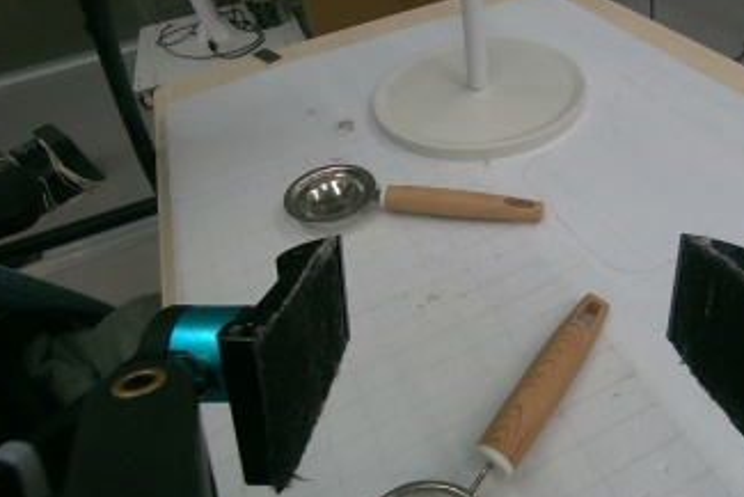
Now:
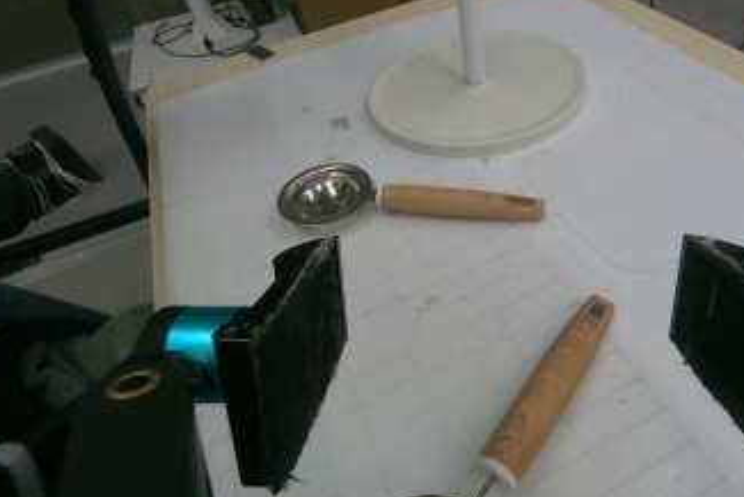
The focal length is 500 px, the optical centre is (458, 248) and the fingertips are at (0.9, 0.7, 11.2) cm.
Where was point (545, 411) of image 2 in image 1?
[541, 403]
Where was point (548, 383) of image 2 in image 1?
[544, 377]
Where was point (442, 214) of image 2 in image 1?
[444, 214]
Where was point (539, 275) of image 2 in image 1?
[537, 275]
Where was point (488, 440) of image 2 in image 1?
[486, 430]
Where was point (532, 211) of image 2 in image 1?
[531, 213]
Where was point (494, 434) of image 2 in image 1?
[491, 424]
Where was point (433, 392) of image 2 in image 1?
[433, 385]
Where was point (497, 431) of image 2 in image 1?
[495, 421]
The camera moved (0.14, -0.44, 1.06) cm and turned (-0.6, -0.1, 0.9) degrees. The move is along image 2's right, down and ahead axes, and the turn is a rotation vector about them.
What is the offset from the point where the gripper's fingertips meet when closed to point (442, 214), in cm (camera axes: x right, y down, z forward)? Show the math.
Same point in image 1: (444, 214)
Lens distortion: small
Without the rotation = (444, 214) rotated by (0.6, 0.1, -0.9) degrees = (444, 209)
Parallax in y = 209 - 214 = -5 px, too small to triangulate
Depth ~ 36.2 cm
Right of the camera = (x - centre x) * depth / focal length = (442 - 458) * 36.2 / 500 = -1.2 cm
Down from the camera = (y - centre y) * depth / focal length = (214 - 248) * 36.2 / 500 = -2.5 cm
From the fingertips = (right, down, depth) - fingertips = (-1.2, -2.5, 36.2) - (0.9, 0.7, 11.2) = (-2.1, -3.2, 25.0) cm
Would closing now pinch that exact spot? no
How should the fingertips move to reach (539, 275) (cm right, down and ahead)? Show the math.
Same point in image 1: (537, 275)
Lens distortion: small
Without the rotation = (537, 275) rotated by (0.6, 0.1, -0.9) degrees = (538, 269)
Parallax in y = 269 - 275 = -6 px, too small to triangulate
Depth ~ 32.3 cm
Right of the camera = (x - centre x) * depth / focal length = (539 - 458) * 32.3 / 500 = 5.2 cm
Down from the camera = (y - centre y) * depth / focal length = (275 - 248) * 32.3 / 500 = 1.7 cm
From the fingertips = (right, down, depth) - fingertips = (5.2, 1.7, 32.3) - (0.9, 0.7, 11.2) = (4.3, 1.0, 21.1) cm
Would closing now pinch that exact spot? no
